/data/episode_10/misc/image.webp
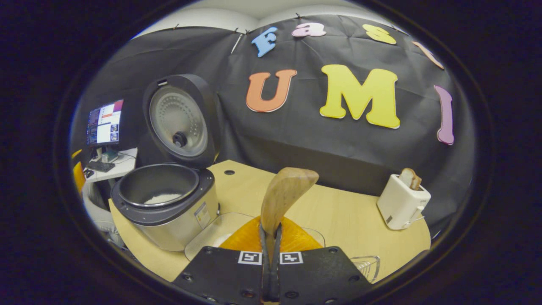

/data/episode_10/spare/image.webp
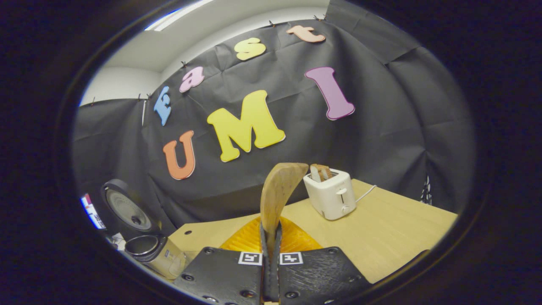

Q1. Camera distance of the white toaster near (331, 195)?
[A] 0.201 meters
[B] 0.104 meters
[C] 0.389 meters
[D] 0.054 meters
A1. [C]

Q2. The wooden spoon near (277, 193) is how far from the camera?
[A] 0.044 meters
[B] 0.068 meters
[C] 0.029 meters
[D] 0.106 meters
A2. [D]

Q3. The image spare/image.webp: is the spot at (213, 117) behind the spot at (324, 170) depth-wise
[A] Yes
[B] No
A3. [A]

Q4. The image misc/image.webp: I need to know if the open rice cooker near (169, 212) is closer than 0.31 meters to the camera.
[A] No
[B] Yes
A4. [B]

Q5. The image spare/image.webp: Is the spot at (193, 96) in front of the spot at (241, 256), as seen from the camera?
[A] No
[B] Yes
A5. [A]

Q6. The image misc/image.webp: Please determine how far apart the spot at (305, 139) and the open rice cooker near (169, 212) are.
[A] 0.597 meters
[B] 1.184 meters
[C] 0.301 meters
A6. [A]

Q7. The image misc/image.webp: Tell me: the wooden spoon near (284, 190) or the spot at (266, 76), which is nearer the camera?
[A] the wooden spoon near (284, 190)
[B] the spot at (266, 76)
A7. [A]

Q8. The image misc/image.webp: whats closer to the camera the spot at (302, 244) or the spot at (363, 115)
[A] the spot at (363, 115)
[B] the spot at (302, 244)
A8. [B]

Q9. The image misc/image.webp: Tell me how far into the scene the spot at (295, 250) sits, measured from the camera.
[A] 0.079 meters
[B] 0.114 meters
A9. [A]

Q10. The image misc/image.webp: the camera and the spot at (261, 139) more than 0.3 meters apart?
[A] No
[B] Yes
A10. [B]

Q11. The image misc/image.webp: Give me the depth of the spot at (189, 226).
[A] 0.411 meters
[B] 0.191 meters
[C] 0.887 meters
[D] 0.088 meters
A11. [B]

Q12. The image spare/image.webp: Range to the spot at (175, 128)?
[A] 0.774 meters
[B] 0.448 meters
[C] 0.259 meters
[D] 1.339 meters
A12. [A]

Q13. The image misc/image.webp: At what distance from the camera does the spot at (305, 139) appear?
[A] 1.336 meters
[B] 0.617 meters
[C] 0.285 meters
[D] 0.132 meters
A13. [B]

